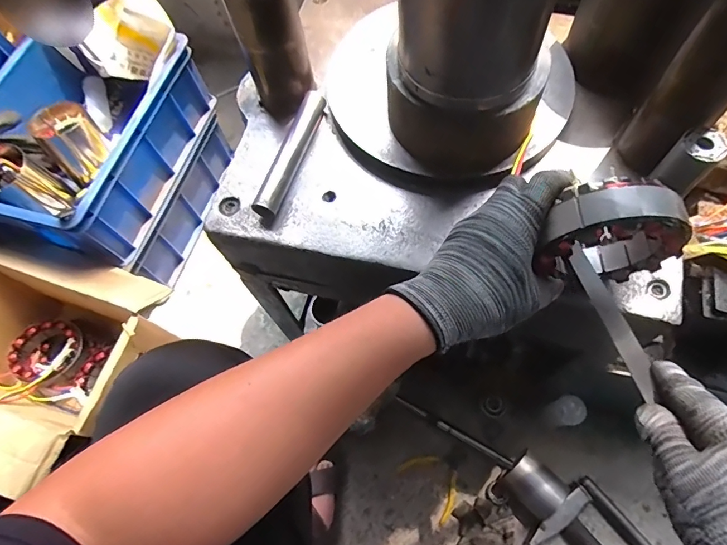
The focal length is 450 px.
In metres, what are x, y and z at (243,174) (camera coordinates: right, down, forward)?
(-0.125, -0.103, 0.480)

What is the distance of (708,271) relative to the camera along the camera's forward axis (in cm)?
48.0

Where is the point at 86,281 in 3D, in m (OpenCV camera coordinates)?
(-0.433, 0.015, 0.732)

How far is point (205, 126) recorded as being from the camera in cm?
90.4

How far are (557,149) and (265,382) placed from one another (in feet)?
1.26

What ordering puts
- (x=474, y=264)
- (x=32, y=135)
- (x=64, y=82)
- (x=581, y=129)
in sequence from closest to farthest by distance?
(x=474, y=264)
(x=581, y=129)
(x=32, y=135)
(x=64, y=82)

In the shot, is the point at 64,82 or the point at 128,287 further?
the point at 64,82

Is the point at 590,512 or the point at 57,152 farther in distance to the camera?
the point at 57,152

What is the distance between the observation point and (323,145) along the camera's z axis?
489 millimetres

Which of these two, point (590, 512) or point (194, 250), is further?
point (194, 250)

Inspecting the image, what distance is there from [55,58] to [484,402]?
38.00 inches

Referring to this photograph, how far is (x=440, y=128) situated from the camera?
1.333 ft

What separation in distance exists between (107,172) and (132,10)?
27.2 cm

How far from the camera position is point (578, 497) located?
67.6 cm

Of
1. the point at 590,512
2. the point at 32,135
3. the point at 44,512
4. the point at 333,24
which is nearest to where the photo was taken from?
the point at 44,512

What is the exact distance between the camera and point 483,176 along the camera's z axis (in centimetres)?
43.6

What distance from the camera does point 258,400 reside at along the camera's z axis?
0.29m

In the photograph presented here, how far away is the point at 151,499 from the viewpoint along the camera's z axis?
0.25 metres

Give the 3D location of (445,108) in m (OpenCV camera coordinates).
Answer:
(0.073, -0.144, 0.388)

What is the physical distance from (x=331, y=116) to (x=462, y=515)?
0.63 m

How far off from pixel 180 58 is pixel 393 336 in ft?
2.35

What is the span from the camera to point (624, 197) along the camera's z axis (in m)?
0.30

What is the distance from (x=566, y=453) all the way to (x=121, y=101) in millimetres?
1058
